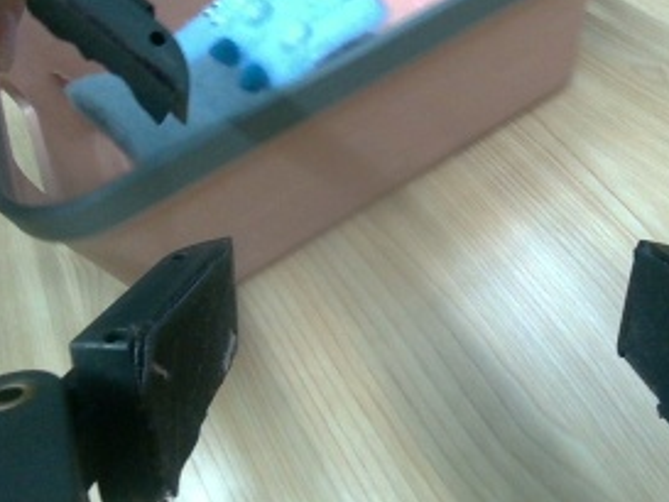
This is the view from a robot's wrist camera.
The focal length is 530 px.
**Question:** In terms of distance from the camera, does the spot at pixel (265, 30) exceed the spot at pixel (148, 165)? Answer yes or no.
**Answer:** Yes

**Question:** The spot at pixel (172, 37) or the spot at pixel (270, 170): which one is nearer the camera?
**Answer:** spot at pixel (172, 37)

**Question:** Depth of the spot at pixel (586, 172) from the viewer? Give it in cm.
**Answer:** 23.4

